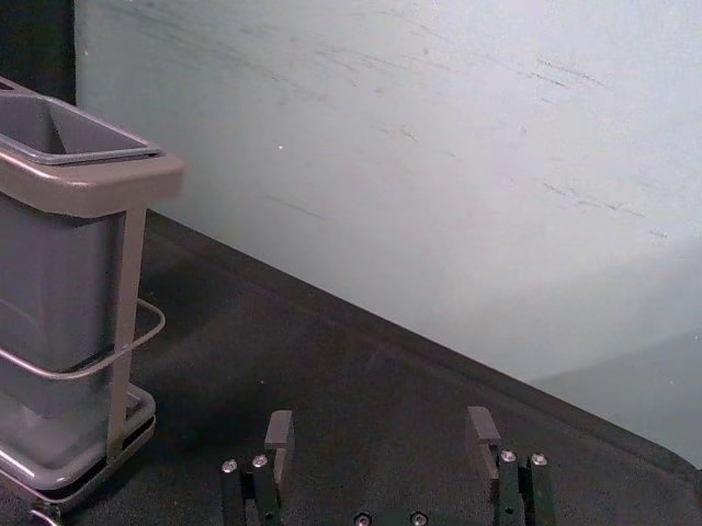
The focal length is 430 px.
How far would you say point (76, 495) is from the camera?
195mm

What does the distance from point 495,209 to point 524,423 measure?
14.75 inches

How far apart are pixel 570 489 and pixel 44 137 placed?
38.4 centimetres

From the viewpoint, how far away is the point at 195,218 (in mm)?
841

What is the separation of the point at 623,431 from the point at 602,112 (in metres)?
0.400

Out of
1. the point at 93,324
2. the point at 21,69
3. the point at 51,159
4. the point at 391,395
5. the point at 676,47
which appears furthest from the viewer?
the point at 21,69

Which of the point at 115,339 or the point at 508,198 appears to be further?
the point at 508,198

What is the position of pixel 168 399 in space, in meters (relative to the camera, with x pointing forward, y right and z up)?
(0.272, -0.115, -0.086)

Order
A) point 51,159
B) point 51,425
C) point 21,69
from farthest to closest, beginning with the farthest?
point 21,69 → point 51,425 → point 51,159

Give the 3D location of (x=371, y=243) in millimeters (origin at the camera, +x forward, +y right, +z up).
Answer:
(742, 36, 35)

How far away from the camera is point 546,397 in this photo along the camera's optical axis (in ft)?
1.297

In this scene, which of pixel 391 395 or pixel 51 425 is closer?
pixel 51 425

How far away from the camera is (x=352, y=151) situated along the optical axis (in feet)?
2.261

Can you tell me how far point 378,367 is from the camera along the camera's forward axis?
363 mm

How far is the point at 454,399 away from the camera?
0.356 m

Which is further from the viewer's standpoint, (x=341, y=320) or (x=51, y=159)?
(x=341, y=320)

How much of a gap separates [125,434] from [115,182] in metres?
0.143

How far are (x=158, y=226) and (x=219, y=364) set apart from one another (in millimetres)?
213

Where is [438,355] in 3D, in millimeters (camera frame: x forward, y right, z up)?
(402, 82, -85)

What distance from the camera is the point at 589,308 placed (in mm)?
663

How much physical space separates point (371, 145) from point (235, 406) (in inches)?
19.41

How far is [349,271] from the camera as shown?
77.6cm

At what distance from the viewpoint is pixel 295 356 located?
13.59 inches
